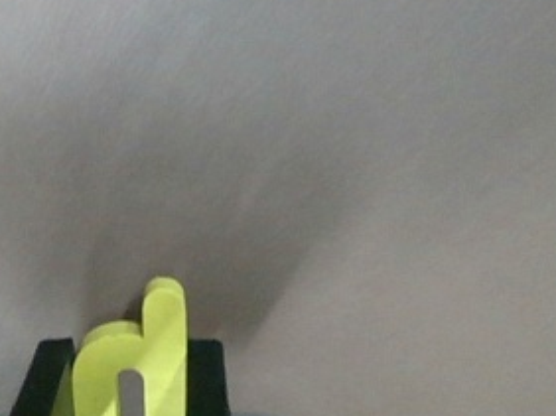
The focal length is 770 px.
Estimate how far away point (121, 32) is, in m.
0.17
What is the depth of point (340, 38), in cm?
17.6
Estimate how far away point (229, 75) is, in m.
0.17
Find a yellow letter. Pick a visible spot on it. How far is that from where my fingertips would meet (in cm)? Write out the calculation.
Where the fingertips would meet: pixel (129, 377), depth ≈ 16.4 cm
Yellow letter: pixel (150, 347), depth ≈ 14.9 cm
Forward = object depth − fingertip depth = 14.9 − 16.4 = -1.5 cm
Right of the fingertips ≈ 0.5 cm
Down from the fingertips ≈ -1.1 cm
Straight-line distance = √(forward² + right² + down²) = √((-1.5)² + 0.5² + (-1.1)²) = 1.9 cm
